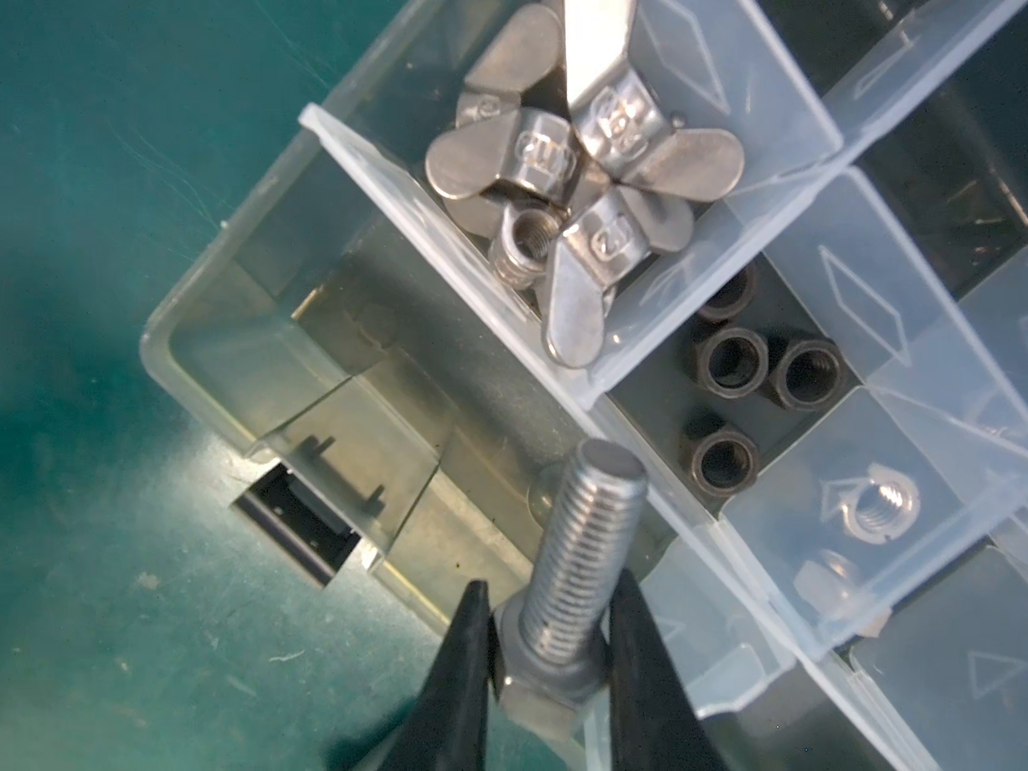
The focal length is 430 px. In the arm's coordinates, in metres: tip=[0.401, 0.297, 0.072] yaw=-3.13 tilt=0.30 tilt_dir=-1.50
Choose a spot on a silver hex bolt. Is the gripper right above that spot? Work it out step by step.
Silver hex bolt: at (579, 568)
Where the gripper would land: (527, 618)
Gap right in the image ~ 0.009 m
Gap up in the image ~ 0.022 m
Image right, in the arm's axes = (cos(yaw), sin(yaw)) = (cos(-3.13), sin(-3.13)) = (-1.000, -0.012)
Image up, in the arm's axes = (-sin(yaw), cos(yaw)) = (0.012, -1.000)
Move = gap right * image right + gap up * image up = 0.009 * (-1.000, -0.012) + 0.022 * (0.012, -1.000) = (-0.009, -0.022) m
Goal = tip + move = (0.401, 0.297) + (-0.009, -0.022) = (0.392, 0.275) m
Distance to move = sqrt((-0.009)**2 + (-0.022)**2) = 0.024 m
Lined up (within 0.02 m)? 0.024 >= 0.02, so no
